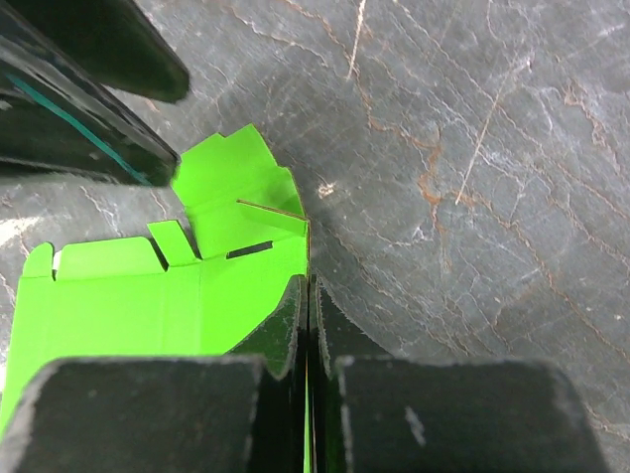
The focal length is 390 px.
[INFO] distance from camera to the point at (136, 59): 5 inches.
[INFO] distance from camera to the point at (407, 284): 8 inches.
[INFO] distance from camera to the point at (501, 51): 8 inches.
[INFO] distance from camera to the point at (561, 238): 7 inches.
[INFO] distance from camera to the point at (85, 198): 9 inches.
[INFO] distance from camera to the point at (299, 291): 5 inches.
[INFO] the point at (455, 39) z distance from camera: 8 inches.
